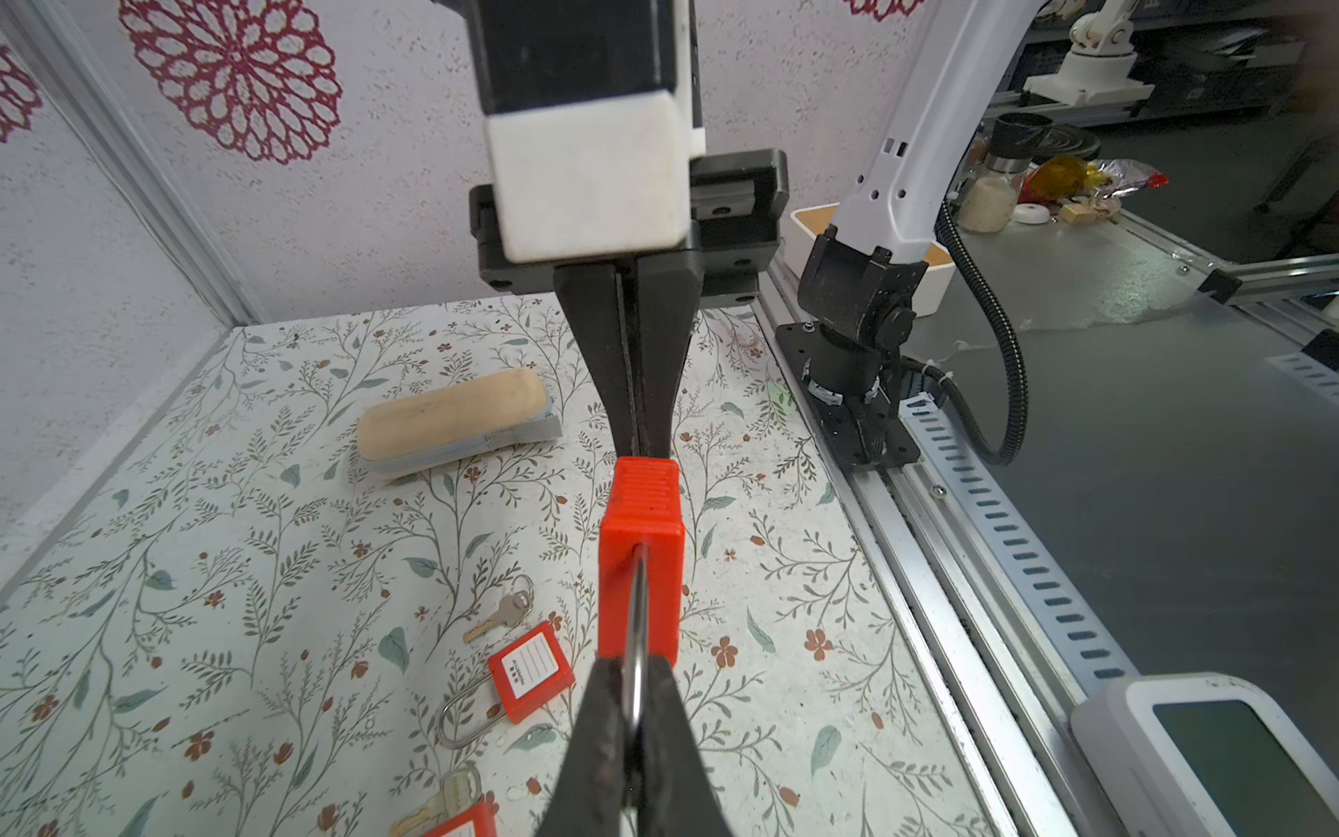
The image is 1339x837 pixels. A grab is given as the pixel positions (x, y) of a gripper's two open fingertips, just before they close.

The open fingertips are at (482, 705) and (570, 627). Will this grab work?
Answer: Yes

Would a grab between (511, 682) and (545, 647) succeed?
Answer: No

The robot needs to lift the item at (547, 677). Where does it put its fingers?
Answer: [[487, 707], [577, 642]]

